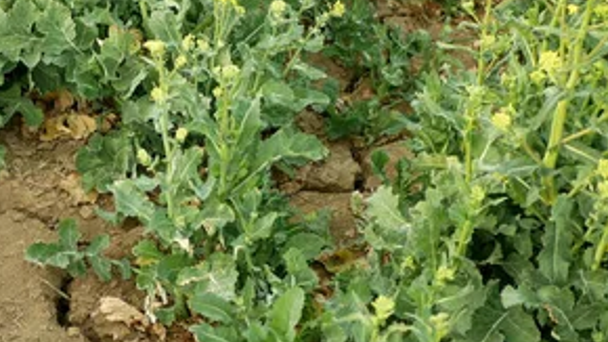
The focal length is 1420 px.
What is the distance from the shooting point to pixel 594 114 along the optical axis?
13.0ft

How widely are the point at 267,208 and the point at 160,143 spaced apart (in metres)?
0.53

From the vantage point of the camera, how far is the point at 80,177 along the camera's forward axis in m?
4.70

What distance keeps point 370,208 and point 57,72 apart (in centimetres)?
129

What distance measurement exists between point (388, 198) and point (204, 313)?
2.04 ft

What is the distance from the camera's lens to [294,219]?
14.9 feet

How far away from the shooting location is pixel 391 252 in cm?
407

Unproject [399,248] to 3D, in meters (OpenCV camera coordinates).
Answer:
(0.27, 0.22, 4.02)

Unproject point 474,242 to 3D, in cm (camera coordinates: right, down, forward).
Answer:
(48, 20, 410)

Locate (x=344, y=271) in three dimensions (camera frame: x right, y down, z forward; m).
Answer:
(0.12, 0.30, 4.30)

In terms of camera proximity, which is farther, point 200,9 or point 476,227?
point 200,9

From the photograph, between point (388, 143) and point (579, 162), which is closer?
point (579, 162)

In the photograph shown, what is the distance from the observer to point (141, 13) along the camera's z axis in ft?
15.5

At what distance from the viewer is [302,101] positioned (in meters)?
4.52

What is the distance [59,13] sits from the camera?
4592 mm

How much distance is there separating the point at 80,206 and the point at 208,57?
679mm

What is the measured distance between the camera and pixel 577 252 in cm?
395

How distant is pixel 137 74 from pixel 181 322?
839mm

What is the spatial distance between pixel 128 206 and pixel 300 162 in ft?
2.50

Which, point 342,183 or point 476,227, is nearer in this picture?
point 476,227

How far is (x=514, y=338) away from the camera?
386cm
